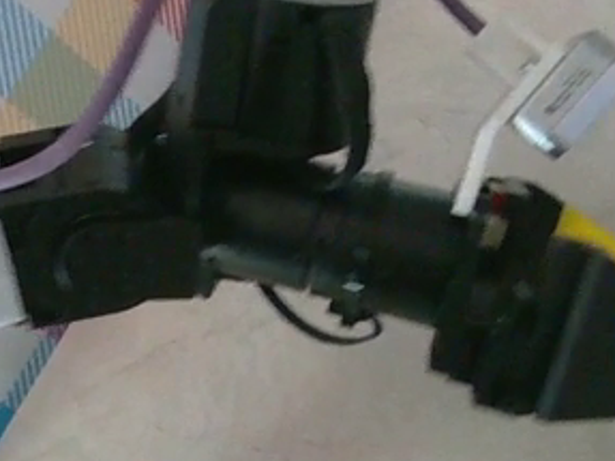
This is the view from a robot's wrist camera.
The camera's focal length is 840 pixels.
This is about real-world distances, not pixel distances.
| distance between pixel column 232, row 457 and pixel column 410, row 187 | 27.4 cm |
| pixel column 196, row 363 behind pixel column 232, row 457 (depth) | 8.6 cm |
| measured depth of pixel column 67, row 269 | 30.9 cm |
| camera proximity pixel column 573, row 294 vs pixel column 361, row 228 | Pixel column 573, row 294 |
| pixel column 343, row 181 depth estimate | 34.5 cm |
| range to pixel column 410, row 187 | 34.8 cm |
